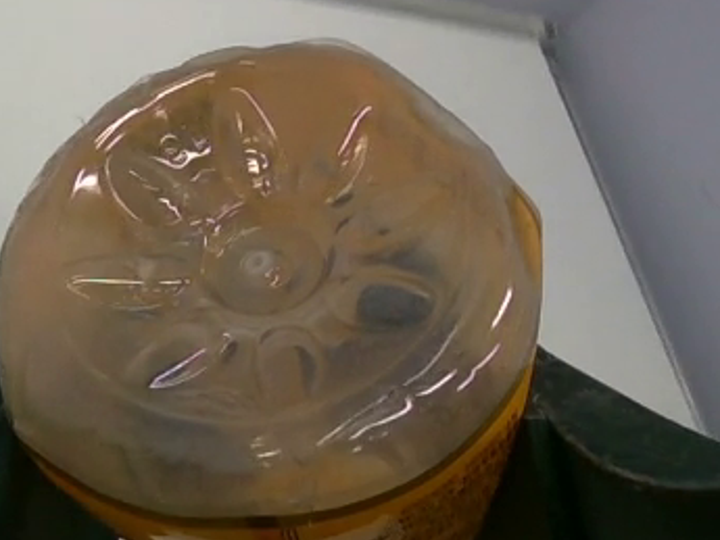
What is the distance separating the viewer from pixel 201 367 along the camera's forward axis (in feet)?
0.285

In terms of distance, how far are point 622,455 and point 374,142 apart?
4.8 centimetres

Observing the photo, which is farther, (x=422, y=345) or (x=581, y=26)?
(x=581, y=26)

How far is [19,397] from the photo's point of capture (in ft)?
0.291

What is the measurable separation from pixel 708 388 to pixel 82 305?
2.732ft

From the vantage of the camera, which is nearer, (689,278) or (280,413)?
(280,413)

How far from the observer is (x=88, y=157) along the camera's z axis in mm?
103

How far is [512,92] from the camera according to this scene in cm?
81.2

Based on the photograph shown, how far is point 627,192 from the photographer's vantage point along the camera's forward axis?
0.883 metres

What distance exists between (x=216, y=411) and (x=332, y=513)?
0.015 metres

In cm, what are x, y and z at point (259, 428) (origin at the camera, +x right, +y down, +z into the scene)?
(-1.0, 1.6, 8.3)

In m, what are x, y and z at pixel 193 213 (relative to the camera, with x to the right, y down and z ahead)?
(-0.020, -0.007, 0.099)

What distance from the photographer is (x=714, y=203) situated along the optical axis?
80.5cm

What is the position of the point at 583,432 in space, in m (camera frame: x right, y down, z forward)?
(0.022, 0.016, 0.083)

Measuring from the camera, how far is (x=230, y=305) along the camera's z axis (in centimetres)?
9.1

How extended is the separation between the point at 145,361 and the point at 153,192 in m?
0.023

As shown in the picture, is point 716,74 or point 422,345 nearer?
point 422,345

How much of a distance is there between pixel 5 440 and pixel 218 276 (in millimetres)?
28

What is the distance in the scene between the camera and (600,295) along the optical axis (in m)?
0.762

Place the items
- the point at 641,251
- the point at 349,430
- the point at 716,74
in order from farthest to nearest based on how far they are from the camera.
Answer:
the point at 641,251
the point at 716,74
the point at 349,430

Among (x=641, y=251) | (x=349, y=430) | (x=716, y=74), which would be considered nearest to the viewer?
(x=349, y=430)

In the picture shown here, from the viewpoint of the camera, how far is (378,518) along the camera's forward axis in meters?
0.084
